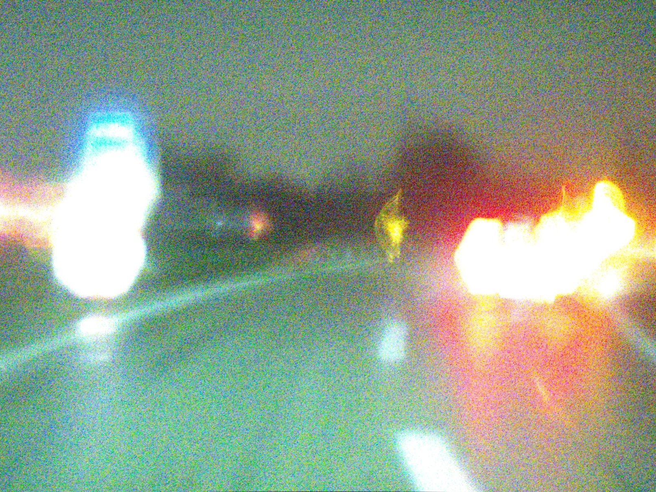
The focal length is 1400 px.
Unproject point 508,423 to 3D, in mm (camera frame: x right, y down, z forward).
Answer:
(1403, 1368, 10931)

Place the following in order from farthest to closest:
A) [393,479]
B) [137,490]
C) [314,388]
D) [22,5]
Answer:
[22,5]
[314,388]
[393,479]
[137,490]

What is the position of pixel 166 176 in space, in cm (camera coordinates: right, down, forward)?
(-325, -139, 2822)

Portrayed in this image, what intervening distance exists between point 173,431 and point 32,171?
18613 millimetres

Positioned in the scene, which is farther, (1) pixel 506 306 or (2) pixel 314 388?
(1) pixel 506 306

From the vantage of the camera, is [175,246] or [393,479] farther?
[175,246]

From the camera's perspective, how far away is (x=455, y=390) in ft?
45.5

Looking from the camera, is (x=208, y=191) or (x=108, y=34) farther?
(x=108, y=34)

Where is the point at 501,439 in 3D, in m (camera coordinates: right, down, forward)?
(1.27, 1.41, 10.30)

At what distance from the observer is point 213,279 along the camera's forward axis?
84.0ft

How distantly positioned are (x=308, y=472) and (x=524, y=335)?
11.5 metres

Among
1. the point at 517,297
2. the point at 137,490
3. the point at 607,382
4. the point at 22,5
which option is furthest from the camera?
the point at 22,5

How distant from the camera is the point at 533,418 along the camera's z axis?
11.7m

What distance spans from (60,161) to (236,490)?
20561mm

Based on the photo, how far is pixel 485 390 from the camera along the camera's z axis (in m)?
13.7

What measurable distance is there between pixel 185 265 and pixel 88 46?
4.25 metres

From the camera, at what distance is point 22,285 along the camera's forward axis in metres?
25.1

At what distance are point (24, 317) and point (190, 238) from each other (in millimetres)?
5194

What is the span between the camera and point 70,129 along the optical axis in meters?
28.0

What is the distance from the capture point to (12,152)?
27.9 m

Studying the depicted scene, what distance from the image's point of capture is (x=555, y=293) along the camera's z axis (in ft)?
79.9

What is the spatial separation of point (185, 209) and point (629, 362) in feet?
43.3

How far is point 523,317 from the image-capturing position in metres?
24.5
